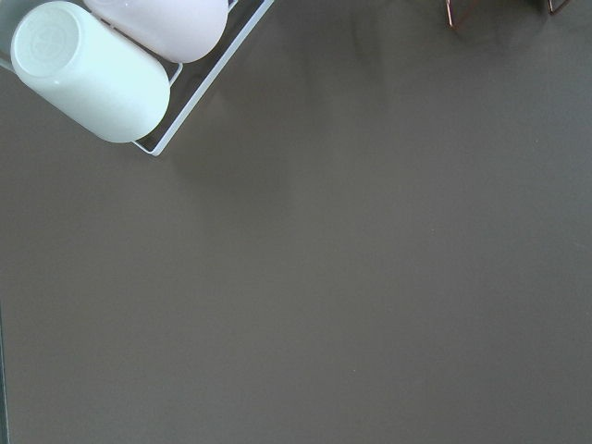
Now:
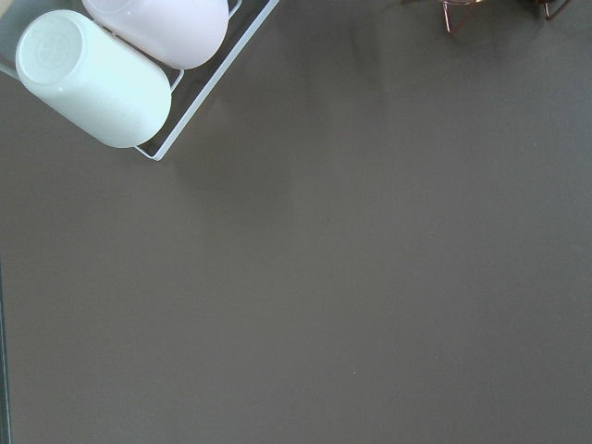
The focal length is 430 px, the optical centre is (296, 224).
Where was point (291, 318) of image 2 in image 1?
[291, 315]
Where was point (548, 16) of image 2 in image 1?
[552, 10]
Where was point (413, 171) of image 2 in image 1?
[414, 167]
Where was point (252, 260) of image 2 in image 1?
[252, 256]
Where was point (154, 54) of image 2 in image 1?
[153, 47]
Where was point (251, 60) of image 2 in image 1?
[250, 54]
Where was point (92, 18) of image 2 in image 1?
[90, 9]
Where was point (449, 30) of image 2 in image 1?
[451, 25]
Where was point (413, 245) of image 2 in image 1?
[414, 242]
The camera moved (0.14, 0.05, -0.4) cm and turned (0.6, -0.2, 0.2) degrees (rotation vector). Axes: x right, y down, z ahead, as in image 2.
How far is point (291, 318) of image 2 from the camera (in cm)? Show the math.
In image 1: (291, 315)
Lens distortion: small
Without the rotation = (291, 315) rotated by (-0.6, 0.2, -0.2) degrees = (293, 320)
Shift in x = 293 − 291 = 2 px, too small to triangulate
Depth ≈ 39.1 cm
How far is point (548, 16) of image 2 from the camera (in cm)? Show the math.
In image 1: (552, 10)
Lens distortion: small
Without the rotation = (552, 10) rotated by (-0.6, 0.2, -0.2) degrees = (552, 14)
Shift in x = 552 − 548 = 4 px, too small to triangulate
Depth ≈ 38.1 cm
